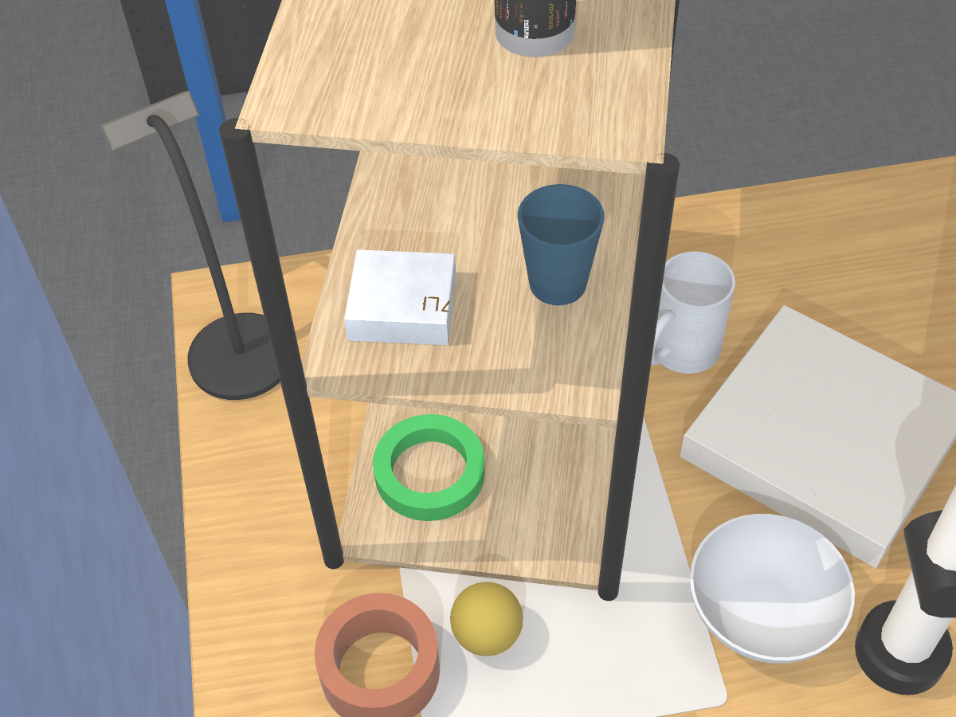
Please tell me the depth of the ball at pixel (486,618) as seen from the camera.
Roughly 1.142 metres from the viewpoint.
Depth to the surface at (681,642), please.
1.193 metres from the camera.
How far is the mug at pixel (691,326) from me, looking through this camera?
That's 1.317 metres.
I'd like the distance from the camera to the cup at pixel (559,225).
1.066 metres.
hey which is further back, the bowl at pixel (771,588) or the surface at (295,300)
The surface at (295,300), it's more distant.
